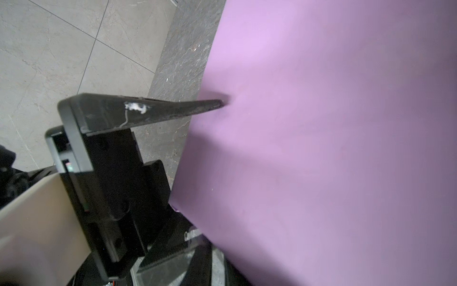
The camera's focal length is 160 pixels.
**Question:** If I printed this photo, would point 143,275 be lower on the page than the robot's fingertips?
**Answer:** Yes.

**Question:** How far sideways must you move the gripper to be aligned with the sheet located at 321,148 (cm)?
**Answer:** About 3.4 cm to the right, I think.

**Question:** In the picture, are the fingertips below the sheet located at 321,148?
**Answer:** Yes.

